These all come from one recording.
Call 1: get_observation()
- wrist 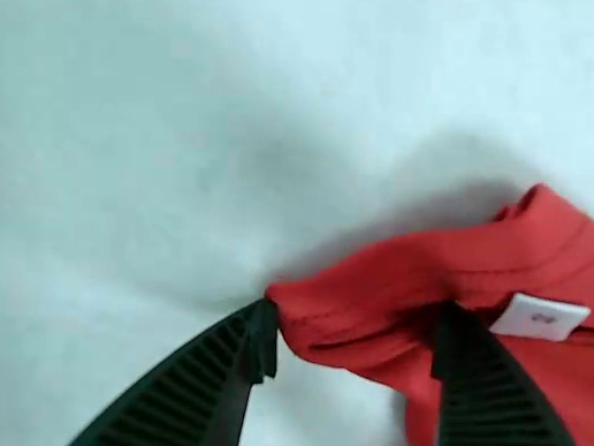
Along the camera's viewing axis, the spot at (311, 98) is 10 cm out.
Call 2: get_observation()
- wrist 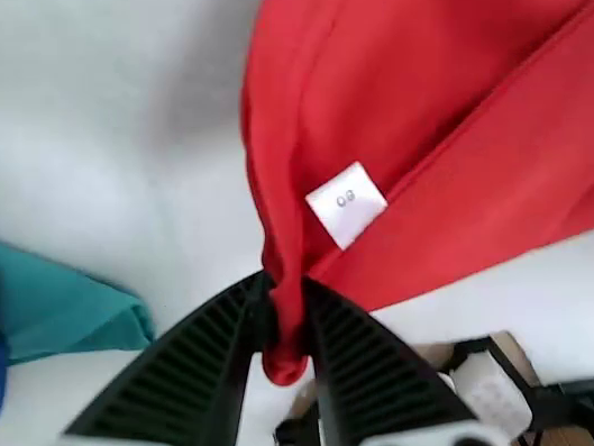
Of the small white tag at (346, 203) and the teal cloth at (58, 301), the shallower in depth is the small white tag.
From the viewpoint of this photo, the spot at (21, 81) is 16 cm away.
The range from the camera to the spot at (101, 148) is 17 cm.
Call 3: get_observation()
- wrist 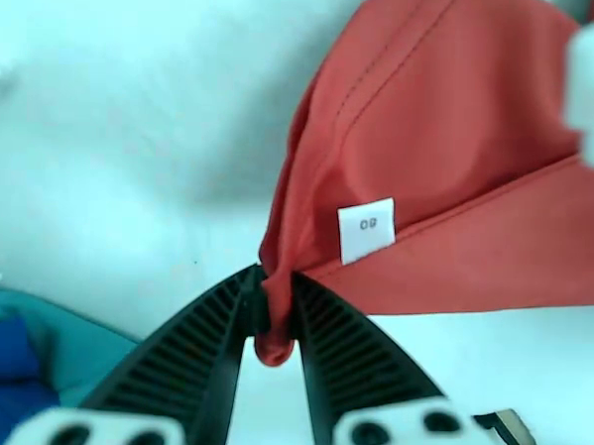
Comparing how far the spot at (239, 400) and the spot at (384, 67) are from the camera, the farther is the spot at (239, 400).
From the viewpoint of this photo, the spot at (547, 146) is 15 cm away.
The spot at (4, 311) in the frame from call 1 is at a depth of 12 cm.
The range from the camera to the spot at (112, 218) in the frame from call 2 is 19 cm.
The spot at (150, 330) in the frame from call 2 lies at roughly 22 cm from the camera.
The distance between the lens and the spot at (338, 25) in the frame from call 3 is 14 cm.
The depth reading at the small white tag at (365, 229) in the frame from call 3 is 16 cm.
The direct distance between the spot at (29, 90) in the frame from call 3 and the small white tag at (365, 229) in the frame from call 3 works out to 12 cm.
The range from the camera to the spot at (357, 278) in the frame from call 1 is 12 cm.
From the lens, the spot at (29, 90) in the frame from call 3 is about 15 cm away.
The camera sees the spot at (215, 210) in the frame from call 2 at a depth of 19 cm.
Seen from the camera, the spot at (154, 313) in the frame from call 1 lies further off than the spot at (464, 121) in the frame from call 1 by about 2 cm.
